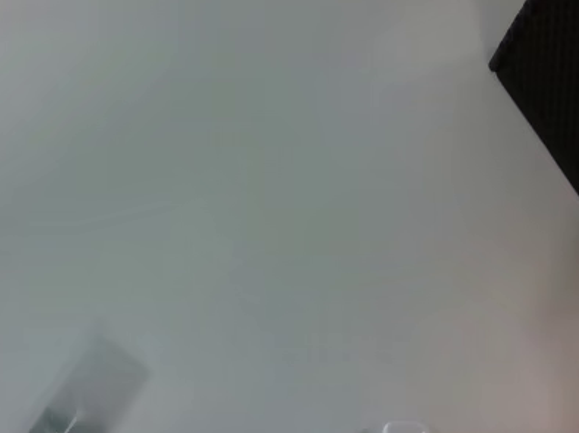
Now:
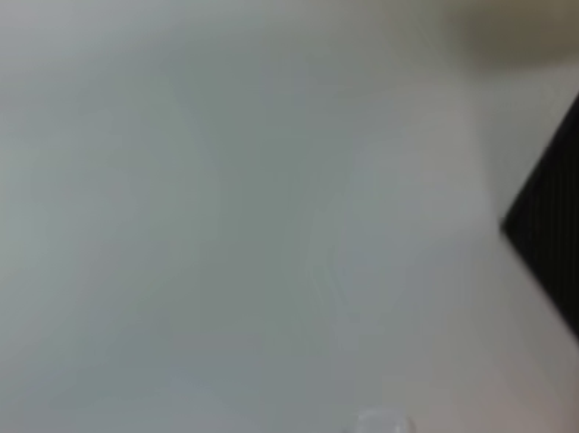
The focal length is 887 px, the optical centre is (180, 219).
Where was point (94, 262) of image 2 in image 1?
[37, 93]
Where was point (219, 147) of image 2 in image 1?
out of view
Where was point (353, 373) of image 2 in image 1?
[322, 216]
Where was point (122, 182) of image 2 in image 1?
[70, 6]
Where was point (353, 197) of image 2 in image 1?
[330, 26]
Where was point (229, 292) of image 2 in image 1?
[189, 129]
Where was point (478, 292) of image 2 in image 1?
[464, 130]
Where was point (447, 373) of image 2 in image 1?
[425, 216]
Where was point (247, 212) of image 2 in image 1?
[211, 41]
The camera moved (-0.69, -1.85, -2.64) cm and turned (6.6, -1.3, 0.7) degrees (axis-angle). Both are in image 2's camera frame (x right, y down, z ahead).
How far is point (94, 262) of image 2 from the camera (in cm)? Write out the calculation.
In image 1: (37, 93)
Lens distortion: small
With the camera's turn undone = (37, 93) rotated by (-6.6, 1.3, -0.7) degrees = (58, 198)
Shift in y = 198 − 262 = -64 px
Pixels from centre = 198 − 219 = -21 px
Depth = (focal length × move down − pixels from centre × move ahead) / shift = (887 × (-1.85) − (-21) × (-2.64)) / (-64) = (-1640.95 − 55.44) / (-64) = -1696.39 / (-64) = 26.5 cm
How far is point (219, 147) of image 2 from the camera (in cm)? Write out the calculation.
In image 1: out of view, so can't triangulate
Estimated depth ≈ 28.6 cm
